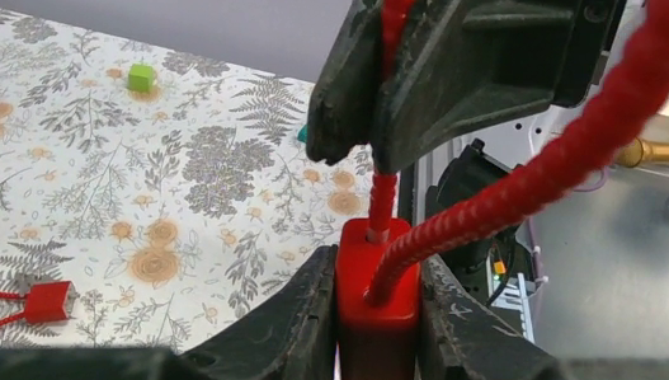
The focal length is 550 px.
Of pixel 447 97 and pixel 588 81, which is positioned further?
pixel 588 81

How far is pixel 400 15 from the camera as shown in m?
0.096

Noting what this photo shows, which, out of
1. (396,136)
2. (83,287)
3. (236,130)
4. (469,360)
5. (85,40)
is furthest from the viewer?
(85,40)

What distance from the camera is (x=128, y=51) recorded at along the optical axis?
790 millimetres

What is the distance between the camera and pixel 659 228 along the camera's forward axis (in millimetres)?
715

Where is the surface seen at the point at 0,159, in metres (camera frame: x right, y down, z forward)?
(-0.351, -0.032, 0.607)

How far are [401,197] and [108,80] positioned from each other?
1.346ft

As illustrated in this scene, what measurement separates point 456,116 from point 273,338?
0.207 ft

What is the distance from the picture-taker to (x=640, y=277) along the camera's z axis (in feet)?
2.097

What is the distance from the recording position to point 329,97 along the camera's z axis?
0.094 metres

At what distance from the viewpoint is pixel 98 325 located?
1.607 ft

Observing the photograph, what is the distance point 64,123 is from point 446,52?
0.654 meters

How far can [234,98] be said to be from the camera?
75.4 cm

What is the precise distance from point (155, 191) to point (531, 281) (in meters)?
0.430

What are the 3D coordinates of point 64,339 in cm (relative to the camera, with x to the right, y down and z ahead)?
(-22.5, 12.6, 47.7)

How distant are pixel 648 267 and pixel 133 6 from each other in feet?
2.590

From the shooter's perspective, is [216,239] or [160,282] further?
[216,239]

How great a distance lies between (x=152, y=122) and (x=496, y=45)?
0.620 m

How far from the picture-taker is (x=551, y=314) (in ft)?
1.888

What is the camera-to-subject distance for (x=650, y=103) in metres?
0.044

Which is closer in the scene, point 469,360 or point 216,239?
point 469,360

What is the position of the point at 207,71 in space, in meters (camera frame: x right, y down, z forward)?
(-0.177, -0.167, 0.788)

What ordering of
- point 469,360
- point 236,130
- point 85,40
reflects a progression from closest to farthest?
point 469,360 → point 236,130 → point 85,40
